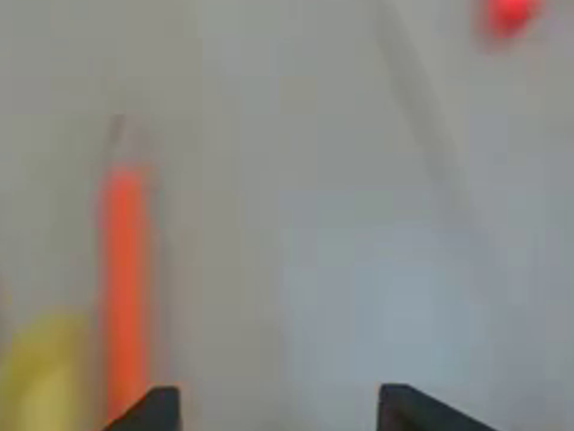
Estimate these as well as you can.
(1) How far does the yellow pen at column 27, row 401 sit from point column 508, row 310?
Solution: ~92 mm
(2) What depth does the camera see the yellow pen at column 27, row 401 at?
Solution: ~132 mm
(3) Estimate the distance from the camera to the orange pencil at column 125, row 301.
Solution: ~144 mm
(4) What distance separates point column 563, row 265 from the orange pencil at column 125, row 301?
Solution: ~86 mm
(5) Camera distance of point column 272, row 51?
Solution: ~169 mm
